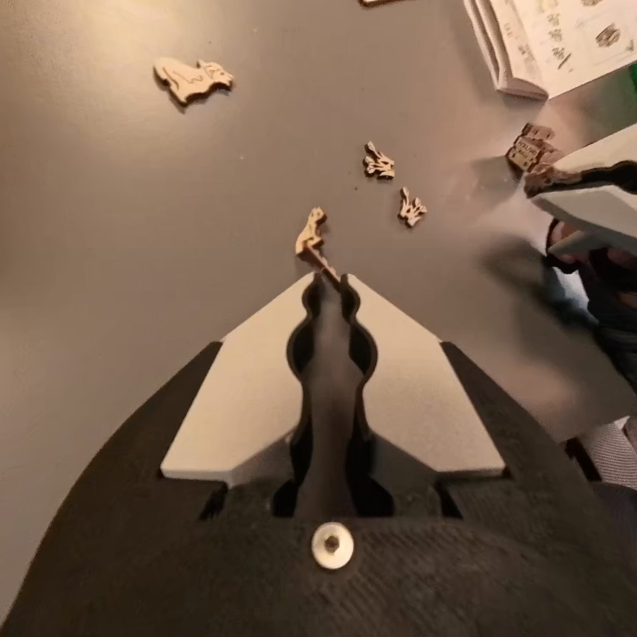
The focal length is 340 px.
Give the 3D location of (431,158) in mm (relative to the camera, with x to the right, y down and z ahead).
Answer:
(73, -102, 211)

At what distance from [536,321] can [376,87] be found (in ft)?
0.612

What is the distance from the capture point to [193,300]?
130 mm

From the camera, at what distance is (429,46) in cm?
23.3

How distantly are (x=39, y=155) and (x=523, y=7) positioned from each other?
1.391 ft

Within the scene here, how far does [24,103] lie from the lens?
4.57 inches

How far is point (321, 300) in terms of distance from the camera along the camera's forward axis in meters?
0.156

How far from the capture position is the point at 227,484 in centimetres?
6.4

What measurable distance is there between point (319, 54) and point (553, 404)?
260 mm

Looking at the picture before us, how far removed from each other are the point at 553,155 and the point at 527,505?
271mm

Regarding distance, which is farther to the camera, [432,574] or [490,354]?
[490,354]

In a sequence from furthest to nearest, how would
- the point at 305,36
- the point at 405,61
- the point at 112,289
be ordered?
the point at 405,61, the point at 305,36, the point at 112,289

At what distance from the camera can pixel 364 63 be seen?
198 millimetres

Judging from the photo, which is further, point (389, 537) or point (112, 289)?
point (112, 289)

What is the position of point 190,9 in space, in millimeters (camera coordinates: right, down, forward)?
(-55, -136, 150)

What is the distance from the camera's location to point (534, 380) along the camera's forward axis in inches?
8.66

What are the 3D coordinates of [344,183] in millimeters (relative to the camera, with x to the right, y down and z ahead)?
(14, -70, 174)

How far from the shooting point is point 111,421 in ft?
0.368

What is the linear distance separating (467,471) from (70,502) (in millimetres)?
70

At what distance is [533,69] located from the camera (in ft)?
0.916

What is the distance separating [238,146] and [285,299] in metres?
0.080

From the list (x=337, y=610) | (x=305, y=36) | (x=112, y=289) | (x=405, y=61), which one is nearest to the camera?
(x=337, y=610)

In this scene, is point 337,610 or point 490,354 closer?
point 337,610
